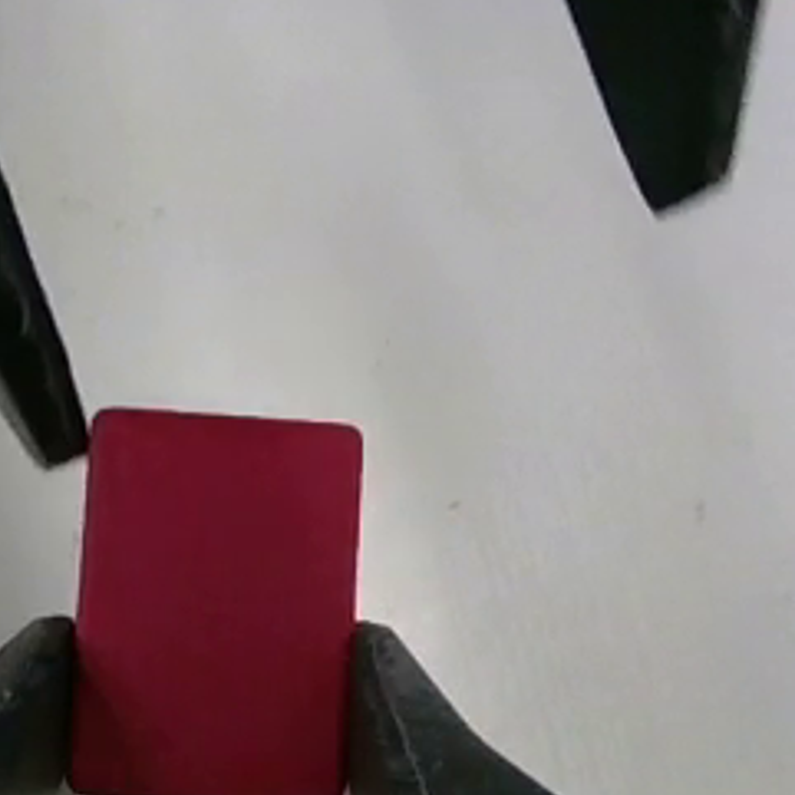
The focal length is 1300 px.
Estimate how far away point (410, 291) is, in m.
0.458
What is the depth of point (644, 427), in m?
0.425
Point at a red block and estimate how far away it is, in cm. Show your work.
Position in the image: (219, 516)
Endpoints: (81, 601), (354, 617)
Size in pixels = √((354 - 81)² + (617 - 601)²) = 273 px
Physical size ≈ 3.0 cm
Depth = focal length · physical size / size in pixels = 1300 · 3.0 / 273 = 14.3 cm
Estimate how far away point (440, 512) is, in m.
0.409
